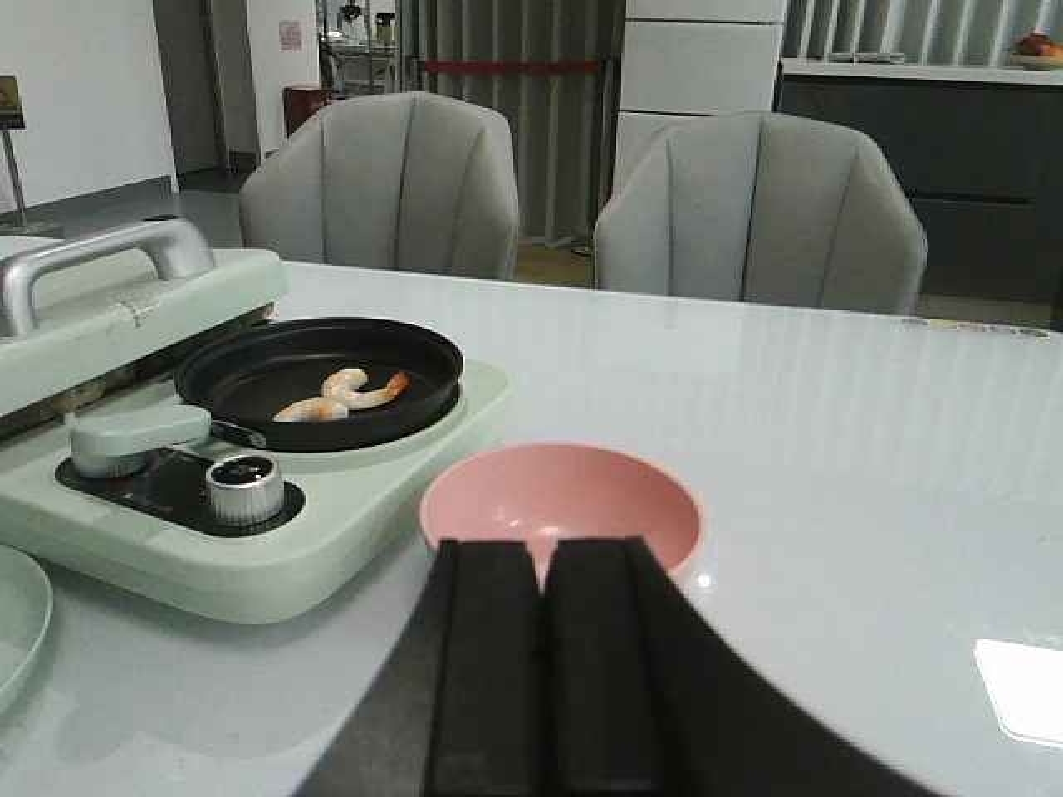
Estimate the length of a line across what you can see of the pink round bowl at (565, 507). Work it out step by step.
Physical span ≈ 13.1 cm
Edge pixels: (419, 516), (701, 516)
Apparent span = 701 − 419 = 282 px
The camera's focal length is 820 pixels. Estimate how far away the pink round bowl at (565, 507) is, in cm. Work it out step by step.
Depth = focal length × physical span / apparent span = 820 × 13.1 / 282 = 38.1 cm
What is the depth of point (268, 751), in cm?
32.2
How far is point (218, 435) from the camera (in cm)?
42.9
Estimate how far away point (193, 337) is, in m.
0.520
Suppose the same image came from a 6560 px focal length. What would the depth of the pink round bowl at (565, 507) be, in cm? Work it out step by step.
Depth = focal length × physical span / apparent span = 6560 × 13.1 / 282 = 304.7 cm
